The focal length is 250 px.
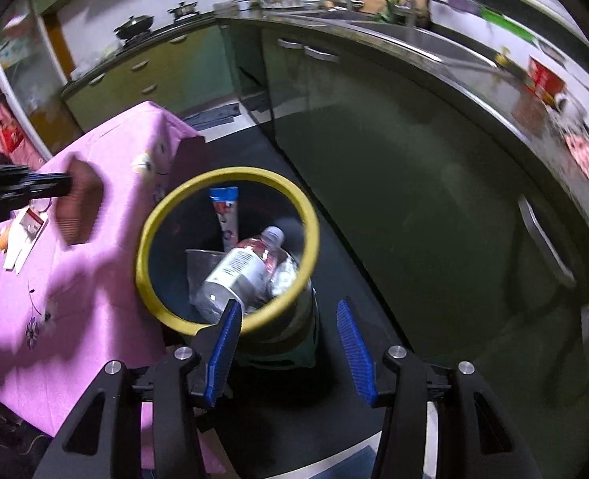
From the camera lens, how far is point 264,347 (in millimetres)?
512

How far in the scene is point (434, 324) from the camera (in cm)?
53.6

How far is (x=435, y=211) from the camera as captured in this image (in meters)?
0.41

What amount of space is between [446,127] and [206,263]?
0.44 meters

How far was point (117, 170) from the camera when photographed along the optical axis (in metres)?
0.30

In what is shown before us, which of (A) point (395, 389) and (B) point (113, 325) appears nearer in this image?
(A) point (395, 389)

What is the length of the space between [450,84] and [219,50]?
5.853ft

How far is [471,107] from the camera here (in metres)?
0.23

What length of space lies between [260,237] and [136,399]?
345 mm

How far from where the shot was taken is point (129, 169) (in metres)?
0.29

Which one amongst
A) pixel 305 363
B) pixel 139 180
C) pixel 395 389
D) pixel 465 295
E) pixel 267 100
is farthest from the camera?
pixel 267 100

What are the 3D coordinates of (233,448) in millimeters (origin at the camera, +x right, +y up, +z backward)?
(-207, -735, -610)

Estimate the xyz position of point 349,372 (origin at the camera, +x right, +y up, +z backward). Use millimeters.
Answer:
(195, -463, -753)

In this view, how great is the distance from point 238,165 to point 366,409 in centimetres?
134.2

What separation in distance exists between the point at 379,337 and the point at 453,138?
0.36 m

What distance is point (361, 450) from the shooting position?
59.6cm

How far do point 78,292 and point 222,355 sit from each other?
0.25 meters

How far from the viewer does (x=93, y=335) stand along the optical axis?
6.68 inches

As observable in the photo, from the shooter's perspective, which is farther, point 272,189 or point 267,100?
point 267,100

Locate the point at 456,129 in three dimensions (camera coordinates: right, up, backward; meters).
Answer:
(0.246, 0.167, -0.283)

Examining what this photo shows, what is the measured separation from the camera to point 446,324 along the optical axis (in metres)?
0.48

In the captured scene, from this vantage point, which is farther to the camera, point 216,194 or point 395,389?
point 216,194

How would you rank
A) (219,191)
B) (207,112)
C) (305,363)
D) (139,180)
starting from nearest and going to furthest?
(139,180) → (219,191) → (305,363) → (207,112)
